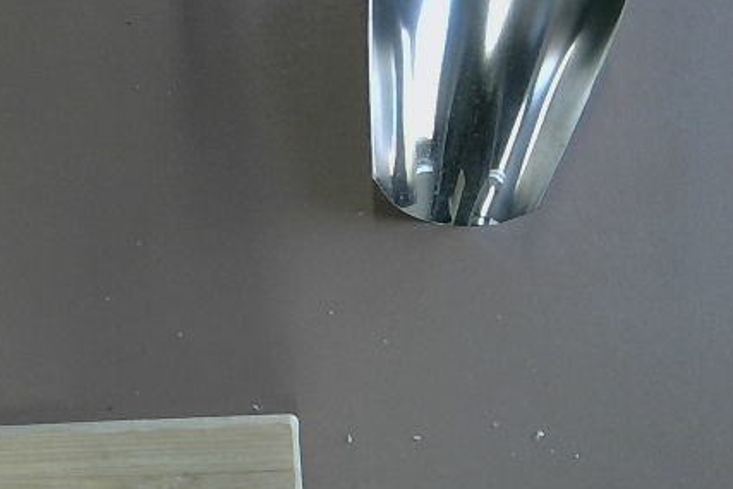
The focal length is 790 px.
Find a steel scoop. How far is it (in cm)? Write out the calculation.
Pixel: (502, 36)
Opposite edges: (368, 36), (611, 36)
Apparent size = 611 - 368 = 243 px
True size ≈ 9.2 cm
Depth = focal length · true size / apparent size = 790 · 9.2 / 243 = 29.9 cm
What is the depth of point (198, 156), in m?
0.35
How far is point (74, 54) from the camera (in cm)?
35.2
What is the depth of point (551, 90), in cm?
31.2
